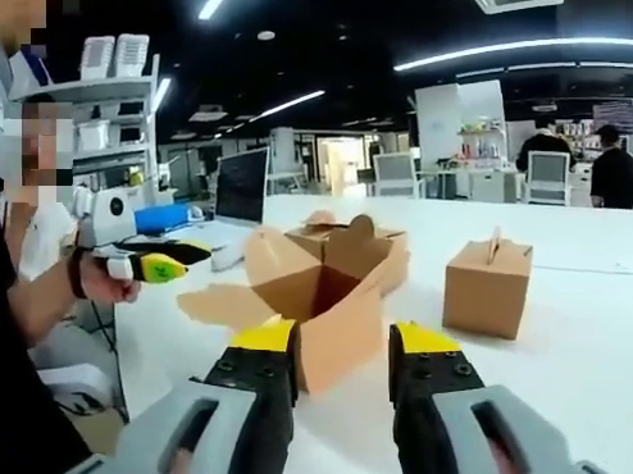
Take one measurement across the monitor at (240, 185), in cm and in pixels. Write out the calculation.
True size: about 22.8 cm
Edges: (238, 219), (244, 151)
Size in pixels = sqrt((244 - 238)^2 + (219 - 151)^2) = 68 px
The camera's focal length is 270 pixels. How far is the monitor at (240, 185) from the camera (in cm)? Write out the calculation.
Distance = focal length * true size / size in pixels = 270 * 22.8 / 68 = 90.5 cm
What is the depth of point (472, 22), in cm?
252.5
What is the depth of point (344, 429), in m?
0.156
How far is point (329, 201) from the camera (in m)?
1.365
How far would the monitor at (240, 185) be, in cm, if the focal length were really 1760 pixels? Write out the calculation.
Distance = focal length * true size / size in pixels = 1760 * 22.8 / 68 = 590.1 cm
